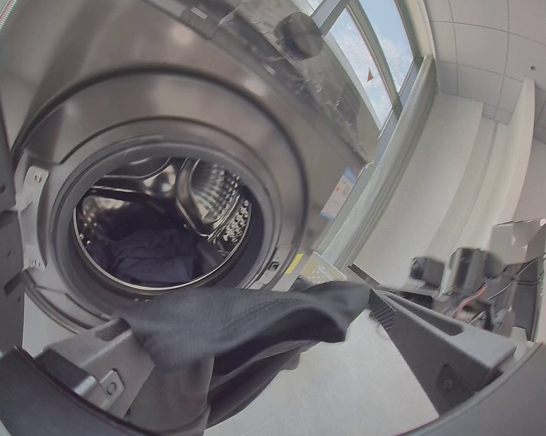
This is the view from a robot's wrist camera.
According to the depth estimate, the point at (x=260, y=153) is 24.1cm from the camera.
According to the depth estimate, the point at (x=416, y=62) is 148.9cm from the camera.
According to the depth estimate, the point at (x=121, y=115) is 13.2cm from the camera.
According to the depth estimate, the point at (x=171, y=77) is 13.7cm from the camera.
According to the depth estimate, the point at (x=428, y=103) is 171.5cm from the camera.
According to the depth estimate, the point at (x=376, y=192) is 173.7cm from the camera.
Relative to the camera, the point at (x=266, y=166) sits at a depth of 25.5cm.
